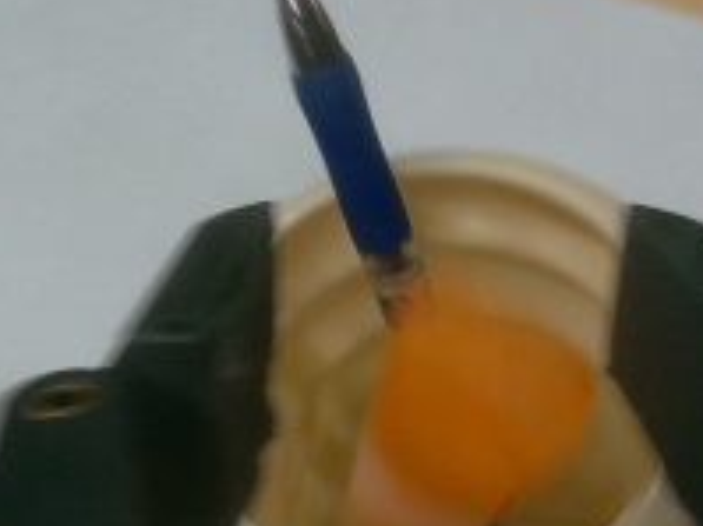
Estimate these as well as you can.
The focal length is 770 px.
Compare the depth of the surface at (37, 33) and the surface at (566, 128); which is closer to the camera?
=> The surface at (566, 128) is nearer.
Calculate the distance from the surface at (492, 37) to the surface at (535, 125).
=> Close to 51 millimetres.
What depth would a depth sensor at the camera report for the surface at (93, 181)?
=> 305 millimetres, roughly.
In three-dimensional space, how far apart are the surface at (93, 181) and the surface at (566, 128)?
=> Estimated: 183 millimetres.
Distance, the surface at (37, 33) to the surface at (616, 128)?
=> Roughly 271 millimetres in a straight line.
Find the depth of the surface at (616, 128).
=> Depth: 269 millimetres.
